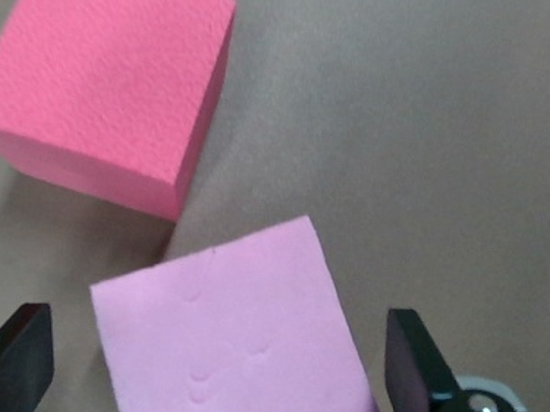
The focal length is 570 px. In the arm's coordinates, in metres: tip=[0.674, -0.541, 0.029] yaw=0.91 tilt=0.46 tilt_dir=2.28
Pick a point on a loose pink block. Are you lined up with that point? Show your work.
Loose pink block: pixel (238, 358)
Where the gripper would land: (220, 337)
Error right in the picture: about 0.004 m
Error up in the picture: about -0.006 m
Picture right, in the arm's axes = (cos(yaw), sin(yaw)) = (cos(0.91), sin(0.91)) = (0.614, 0.790)
Picture up, in the arm's axes = (-sin(yaw), cos(yaw)) = (-0.790, 0.614)
Move = error right * picture right + error up * picture up = 0.004 * (0.614, 0.790) + (-0.006) * (-0.790, 0.614) = (0.007, -0.001) m
Goal = tip + move = (0.674, -0.541) + (0.007, -0.001) = (0.681, -0.542) m
Distance to move = sqrt(0.007^2 + (-0.001)^2) = 0.007 m
Lined up (within 0.02 m)? 0.007 < 0.02, so yes
